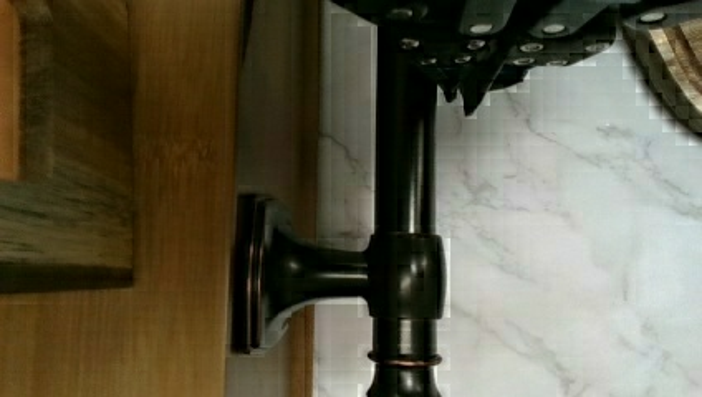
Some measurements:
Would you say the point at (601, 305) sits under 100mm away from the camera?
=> no
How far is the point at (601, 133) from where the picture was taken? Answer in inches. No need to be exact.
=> about 11in
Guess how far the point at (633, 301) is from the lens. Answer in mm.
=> about 266mm
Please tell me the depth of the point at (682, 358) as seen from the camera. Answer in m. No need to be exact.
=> about 0.26m
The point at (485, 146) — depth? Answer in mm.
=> about 278mm
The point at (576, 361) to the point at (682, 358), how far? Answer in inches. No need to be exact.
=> about 2in
